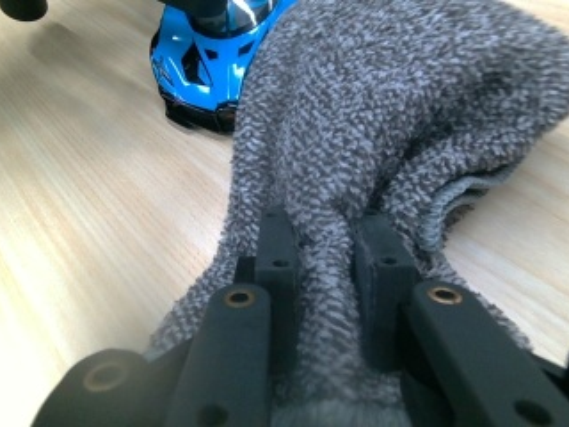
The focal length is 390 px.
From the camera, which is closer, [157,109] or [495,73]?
[495,73]

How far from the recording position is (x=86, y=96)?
0.626 ft

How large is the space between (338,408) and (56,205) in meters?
0.150

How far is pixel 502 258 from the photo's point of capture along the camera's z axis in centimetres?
11.6

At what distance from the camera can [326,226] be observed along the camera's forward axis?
79 mm

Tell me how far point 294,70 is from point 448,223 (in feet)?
0.217

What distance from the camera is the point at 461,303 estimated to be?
0.207 ft

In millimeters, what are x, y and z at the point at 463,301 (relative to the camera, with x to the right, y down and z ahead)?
(30, 15, 64)

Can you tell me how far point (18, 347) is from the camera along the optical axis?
0.450 ft

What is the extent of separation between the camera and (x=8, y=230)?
0.163 metres

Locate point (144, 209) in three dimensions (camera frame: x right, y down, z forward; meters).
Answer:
(-0.055, -0.002, 0.152)

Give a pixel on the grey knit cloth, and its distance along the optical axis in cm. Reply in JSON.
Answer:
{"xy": [388, 114], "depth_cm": 8.3}

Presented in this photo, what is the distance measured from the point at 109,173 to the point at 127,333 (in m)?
0.071

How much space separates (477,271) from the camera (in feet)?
0.380

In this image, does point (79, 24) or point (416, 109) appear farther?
point (79, 24)

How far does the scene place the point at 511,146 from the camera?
3.46 inches

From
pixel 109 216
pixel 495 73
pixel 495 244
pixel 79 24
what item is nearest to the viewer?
pixel 495 73

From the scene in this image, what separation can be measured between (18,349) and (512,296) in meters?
0.165
